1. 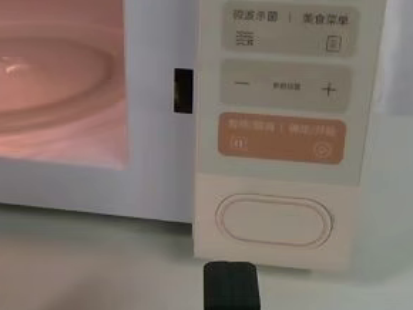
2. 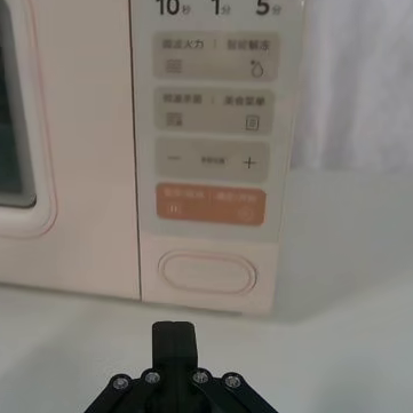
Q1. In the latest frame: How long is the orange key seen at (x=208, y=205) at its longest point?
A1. approximately 59 mm

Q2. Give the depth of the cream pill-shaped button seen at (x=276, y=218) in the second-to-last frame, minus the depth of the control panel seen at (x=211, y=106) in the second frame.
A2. 59 mm

